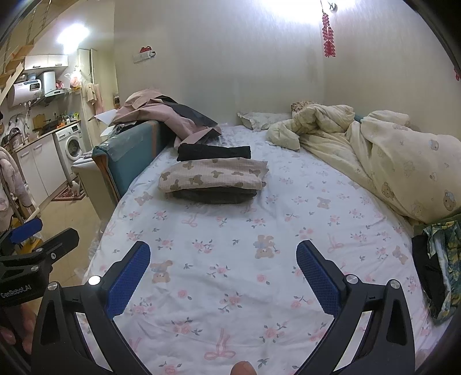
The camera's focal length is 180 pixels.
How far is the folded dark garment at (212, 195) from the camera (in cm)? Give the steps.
True size ~ 28.7 cm
Edge pixels: (172, 195), (255, 195)
Apparent size = 255 - 172 = 83 px
Distance from the camera = focal length * true size / apparent size = 180 * 28.7 / 83 = 62.2 cm
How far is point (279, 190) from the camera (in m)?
0.613
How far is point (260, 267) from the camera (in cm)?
36.1
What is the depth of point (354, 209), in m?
0.481
